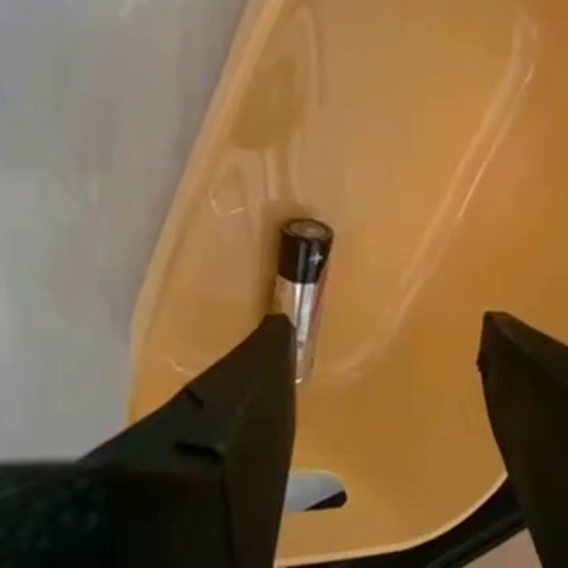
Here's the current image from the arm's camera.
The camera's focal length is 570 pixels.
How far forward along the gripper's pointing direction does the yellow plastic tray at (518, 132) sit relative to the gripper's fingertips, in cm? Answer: 7.9 cm.
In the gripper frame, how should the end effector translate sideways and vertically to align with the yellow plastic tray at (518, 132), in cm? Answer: 4.3 cm to the right / 2.9 cm up.
